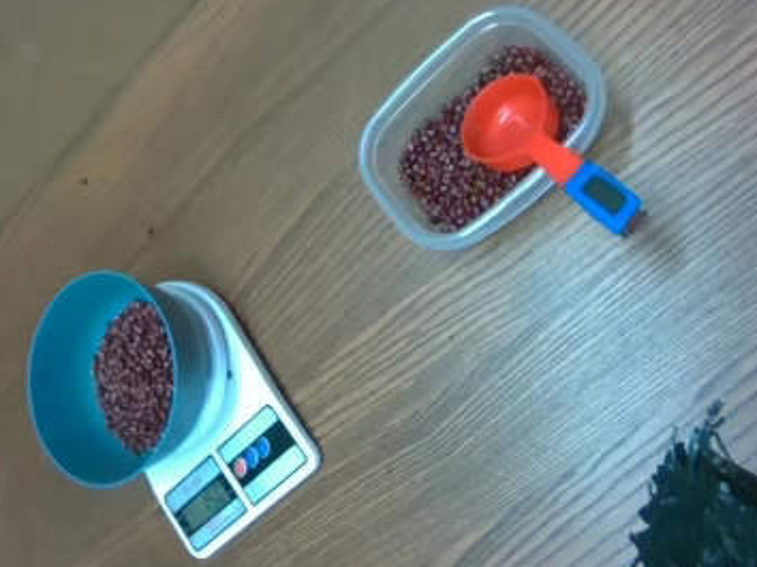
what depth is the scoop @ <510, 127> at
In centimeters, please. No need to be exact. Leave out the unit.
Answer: 47
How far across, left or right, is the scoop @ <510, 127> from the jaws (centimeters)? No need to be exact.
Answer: 12 to the right
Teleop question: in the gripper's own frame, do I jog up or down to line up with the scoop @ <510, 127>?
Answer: down
